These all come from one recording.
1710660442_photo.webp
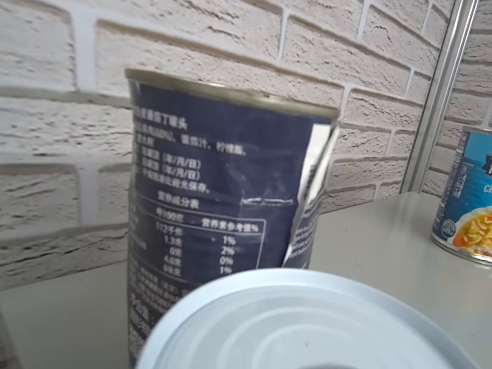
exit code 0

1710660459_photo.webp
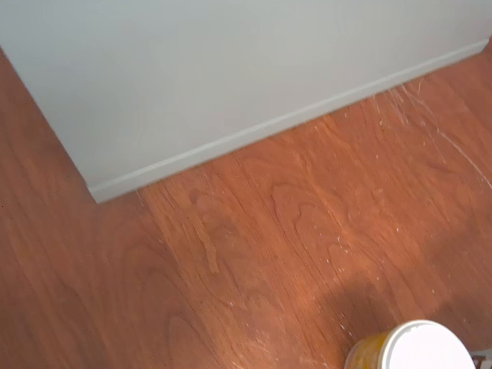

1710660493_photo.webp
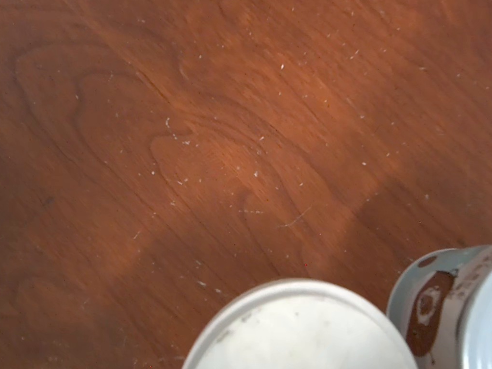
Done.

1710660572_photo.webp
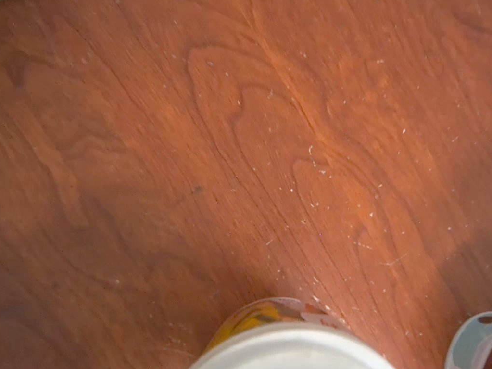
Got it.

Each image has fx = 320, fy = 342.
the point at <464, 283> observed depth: 179 millimetres.
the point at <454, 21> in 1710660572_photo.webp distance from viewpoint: 219 millimetres.
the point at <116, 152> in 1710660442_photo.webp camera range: 278 millimetres.
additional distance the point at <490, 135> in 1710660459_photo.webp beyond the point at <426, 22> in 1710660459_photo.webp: 49 millimetres.
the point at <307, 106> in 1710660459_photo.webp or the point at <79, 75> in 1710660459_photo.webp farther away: The point at <307, 106> in 1710660459_photo.webp.
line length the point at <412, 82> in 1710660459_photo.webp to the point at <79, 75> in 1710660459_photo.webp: 377 millimetres.
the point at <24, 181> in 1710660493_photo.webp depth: 169 millimetres.
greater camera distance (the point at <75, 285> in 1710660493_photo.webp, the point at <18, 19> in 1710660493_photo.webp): The point at <18, 19> in 1710660493_photo.webp.
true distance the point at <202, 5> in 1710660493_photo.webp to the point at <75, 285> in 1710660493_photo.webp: 144 millimetres.
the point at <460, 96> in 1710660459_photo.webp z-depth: 407 millimetres.
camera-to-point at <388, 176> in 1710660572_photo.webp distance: 185 millimetres.
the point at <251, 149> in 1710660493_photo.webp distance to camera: 167 millimetres.
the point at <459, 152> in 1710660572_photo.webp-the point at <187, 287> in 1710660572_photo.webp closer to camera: The point at <187, 287> in 1710660572_photo.webp.
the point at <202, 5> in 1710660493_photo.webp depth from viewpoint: 186 millimetres.
